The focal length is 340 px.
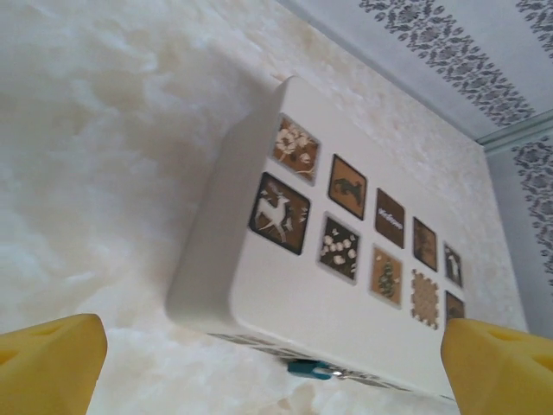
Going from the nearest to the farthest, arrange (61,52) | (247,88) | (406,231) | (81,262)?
(81,262) < (61,52) < (406,231) < (247,88)

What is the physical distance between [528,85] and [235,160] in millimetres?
666

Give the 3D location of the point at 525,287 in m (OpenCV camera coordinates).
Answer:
(0.523, 0.158, 0.690)

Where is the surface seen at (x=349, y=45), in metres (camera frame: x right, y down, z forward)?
(0.121, -0.253, 0.518)

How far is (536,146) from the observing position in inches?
28.87

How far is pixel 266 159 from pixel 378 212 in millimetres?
107

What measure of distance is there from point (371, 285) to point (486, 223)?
53.2 cm

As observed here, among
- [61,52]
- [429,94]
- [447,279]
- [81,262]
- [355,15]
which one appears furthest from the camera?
[429,94]

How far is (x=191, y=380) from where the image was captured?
0.731 ft

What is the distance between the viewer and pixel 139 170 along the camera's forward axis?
23.9cm

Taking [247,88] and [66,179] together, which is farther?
[247,88]

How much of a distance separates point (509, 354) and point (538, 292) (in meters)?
0.79

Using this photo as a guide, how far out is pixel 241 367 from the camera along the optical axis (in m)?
0.25

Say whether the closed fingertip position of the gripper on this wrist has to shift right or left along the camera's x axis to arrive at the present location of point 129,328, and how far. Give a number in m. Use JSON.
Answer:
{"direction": "left", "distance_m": 0.088}

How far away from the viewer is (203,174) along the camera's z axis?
0.896 ft

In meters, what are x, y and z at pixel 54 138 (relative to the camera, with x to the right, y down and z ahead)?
(-0.135, -0.045, 0.210)

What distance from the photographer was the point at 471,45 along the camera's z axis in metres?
0.54

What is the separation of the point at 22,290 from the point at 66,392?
0.13 m

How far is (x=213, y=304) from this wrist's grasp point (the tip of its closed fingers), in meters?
0.08

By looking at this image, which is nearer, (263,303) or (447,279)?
(263,303)

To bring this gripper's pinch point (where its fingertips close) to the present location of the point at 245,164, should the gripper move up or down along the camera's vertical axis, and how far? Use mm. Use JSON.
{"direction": "up", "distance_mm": 64}

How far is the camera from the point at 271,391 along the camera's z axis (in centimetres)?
25.8

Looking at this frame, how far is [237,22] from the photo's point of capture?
34.7cm

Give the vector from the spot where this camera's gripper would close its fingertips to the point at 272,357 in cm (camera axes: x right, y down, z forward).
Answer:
(0.1, 8.1, 17.3)

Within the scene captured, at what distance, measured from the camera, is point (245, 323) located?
16.6cm

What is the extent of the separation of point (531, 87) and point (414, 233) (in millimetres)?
570
